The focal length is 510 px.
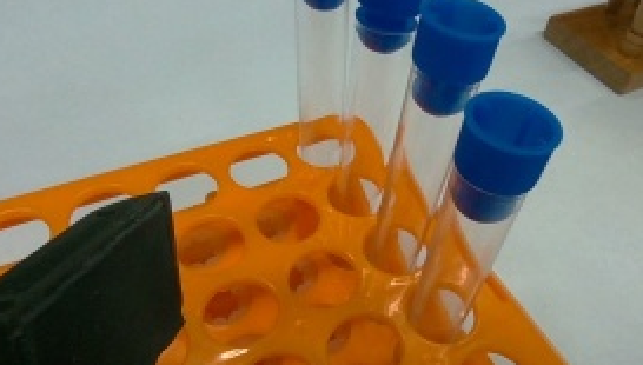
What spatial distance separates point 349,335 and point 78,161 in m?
0.158

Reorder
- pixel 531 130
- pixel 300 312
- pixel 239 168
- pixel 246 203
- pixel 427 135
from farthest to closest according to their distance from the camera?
pixel 239 168
pixel 246 203
pixel 300 312
pixel 427 135
pixel 531 130

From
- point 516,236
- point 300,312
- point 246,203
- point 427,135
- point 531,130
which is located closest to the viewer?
point 531,130

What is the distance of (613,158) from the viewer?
0.242m

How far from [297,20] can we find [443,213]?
0.073 m

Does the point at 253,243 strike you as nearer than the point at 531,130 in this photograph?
No

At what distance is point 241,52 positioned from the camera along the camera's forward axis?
0.292 meters

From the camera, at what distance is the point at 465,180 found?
0.084 m

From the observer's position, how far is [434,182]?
11.8cm

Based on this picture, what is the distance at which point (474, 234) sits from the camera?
9.2 cm

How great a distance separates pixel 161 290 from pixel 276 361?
0.050 m

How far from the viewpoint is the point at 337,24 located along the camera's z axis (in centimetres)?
13.8

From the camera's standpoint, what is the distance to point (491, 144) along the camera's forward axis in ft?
0.250

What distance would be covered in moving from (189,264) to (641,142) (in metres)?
0.236

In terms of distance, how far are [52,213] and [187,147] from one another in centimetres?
9.5

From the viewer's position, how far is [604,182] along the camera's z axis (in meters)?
0.231

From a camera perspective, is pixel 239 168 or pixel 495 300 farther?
pixel 239 168

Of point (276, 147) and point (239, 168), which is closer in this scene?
point (276, 147)

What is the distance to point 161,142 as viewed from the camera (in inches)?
9.47

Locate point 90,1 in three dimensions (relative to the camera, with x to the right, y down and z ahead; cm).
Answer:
(-13.5, -10.7, 32.1)

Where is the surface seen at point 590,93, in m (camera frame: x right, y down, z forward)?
(0.155, -0.052, 0.280)

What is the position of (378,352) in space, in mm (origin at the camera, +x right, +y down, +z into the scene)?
(14, 42, 126)
